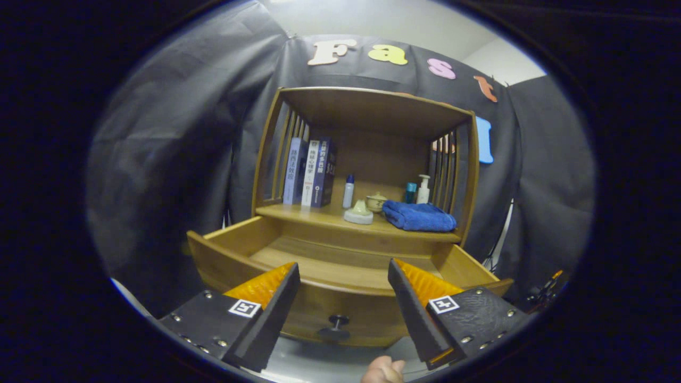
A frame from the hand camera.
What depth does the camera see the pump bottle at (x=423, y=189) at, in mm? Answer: about 610 mm
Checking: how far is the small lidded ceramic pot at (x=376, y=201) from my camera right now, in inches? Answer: about 23.5 in
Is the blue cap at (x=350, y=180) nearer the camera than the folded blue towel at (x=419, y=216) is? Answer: no
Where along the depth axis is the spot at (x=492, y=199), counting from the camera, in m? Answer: about 0.682 m
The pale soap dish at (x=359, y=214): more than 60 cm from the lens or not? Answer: no
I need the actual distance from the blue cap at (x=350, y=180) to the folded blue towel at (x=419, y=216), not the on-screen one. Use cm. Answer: about 30.5 cm
